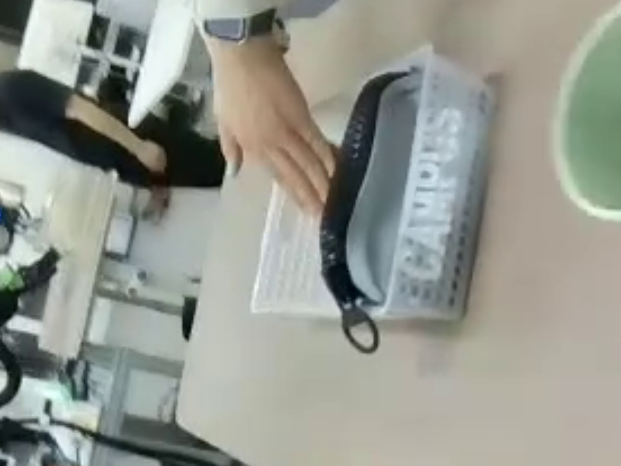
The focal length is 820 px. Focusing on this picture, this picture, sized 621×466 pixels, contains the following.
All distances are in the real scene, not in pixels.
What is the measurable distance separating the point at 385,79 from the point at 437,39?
6.15 inches

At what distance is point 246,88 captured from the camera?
68.9 centimetres

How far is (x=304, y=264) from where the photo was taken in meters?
0.854

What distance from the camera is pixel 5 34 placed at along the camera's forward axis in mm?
5289

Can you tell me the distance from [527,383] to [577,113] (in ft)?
0.875

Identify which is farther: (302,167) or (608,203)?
(302,167)

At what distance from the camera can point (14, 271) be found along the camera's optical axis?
1.093m

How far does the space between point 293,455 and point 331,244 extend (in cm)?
30.9

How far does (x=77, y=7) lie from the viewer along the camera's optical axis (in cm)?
466.1

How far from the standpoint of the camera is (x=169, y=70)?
199.9 centimetres

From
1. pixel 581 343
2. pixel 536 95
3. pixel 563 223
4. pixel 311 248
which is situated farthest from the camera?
pixel 311 248

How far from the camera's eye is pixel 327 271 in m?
0.610

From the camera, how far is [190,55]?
1919 millimetres

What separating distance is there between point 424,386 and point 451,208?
0.479 ft

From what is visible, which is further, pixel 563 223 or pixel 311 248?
pixel 311 248

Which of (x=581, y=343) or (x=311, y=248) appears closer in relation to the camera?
(x=581, y=343)

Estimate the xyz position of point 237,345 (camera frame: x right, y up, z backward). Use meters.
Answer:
(-0.096, -0.149, -1.064)

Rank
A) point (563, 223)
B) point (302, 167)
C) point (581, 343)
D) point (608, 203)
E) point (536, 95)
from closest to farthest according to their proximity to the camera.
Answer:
point (608, 203), point (581, 343), point (563, 223), point (536, 95), point (302, 167)

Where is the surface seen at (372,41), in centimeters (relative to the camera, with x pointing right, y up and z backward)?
(7.3, 21.6, -90.1)

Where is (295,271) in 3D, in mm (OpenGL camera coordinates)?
(-15, -40, -852)

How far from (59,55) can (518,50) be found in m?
4.363

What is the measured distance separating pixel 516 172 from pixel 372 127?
117 millimetres

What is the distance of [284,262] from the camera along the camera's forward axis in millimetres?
850
